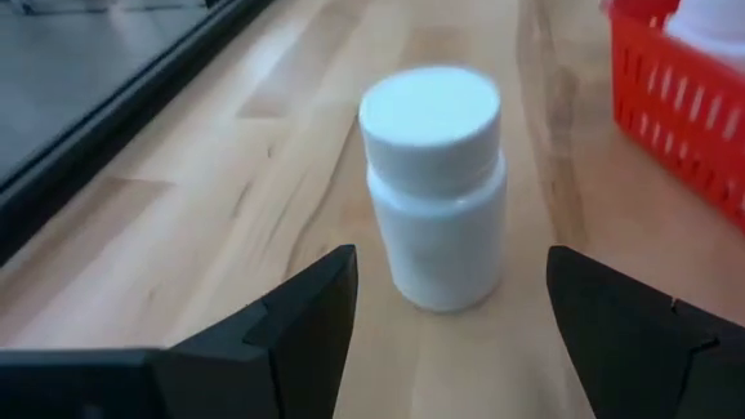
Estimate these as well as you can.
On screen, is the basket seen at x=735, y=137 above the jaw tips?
Yes.

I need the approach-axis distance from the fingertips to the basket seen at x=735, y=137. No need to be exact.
Around 3 centimeters to go.

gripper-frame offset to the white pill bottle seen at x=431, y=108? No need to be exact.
The gripper should go 1 centimeter to the left, 4 centimeters up and 1 centimeter forward.

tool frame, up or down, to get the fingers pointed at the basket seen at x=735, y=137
In the end effector's frame, the vertical direction toward the basket seen at x=735, y=137 is up.

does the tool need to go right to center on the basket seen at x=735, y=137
Yes

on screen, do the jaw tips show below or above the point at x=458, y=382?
The jaw tips appear above the point at x=458, y=382 in the camera image.

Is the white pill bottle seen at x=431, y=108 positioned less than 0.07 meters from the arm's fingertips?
Yes

